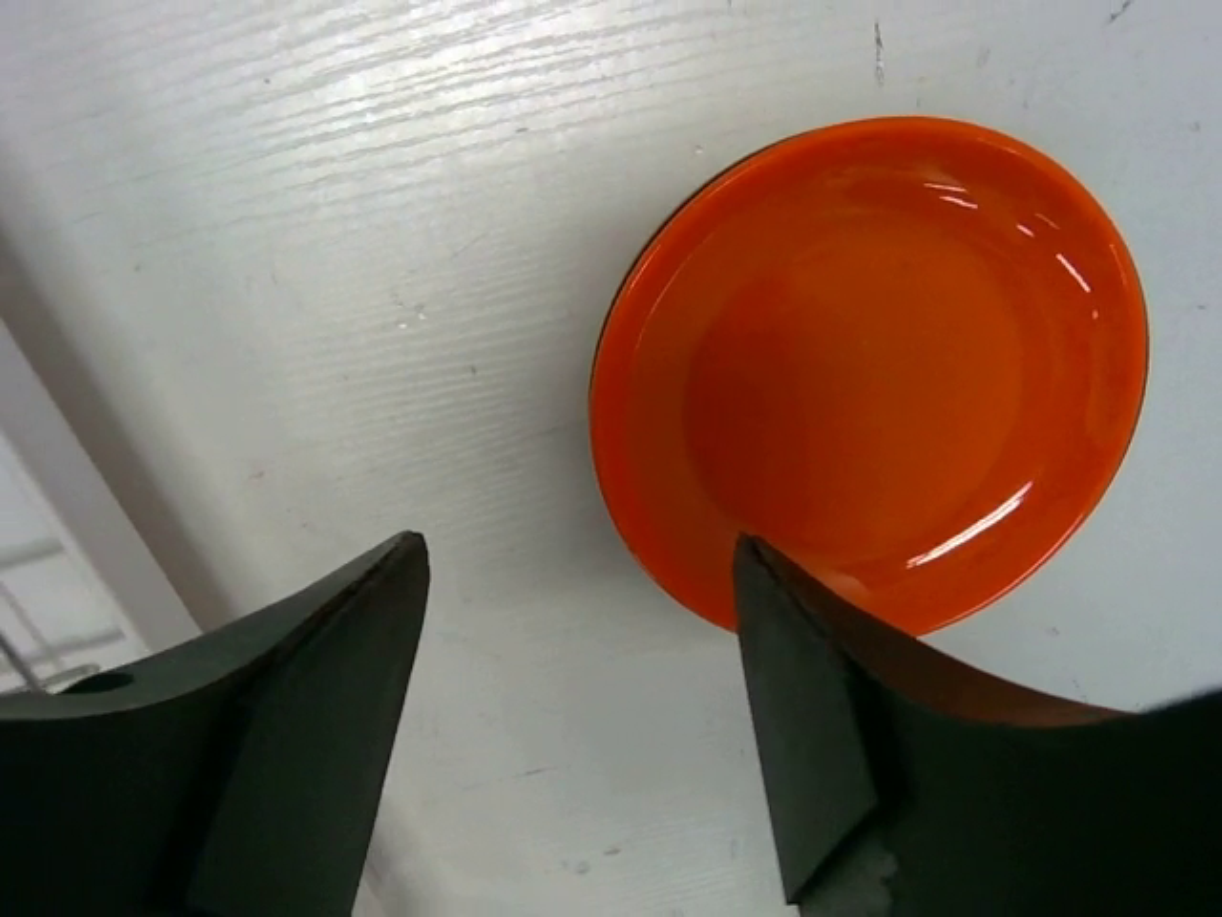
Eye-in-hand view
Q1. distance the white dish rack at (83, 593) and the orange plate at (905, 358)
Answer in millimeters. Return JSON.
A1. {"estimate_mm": 268}

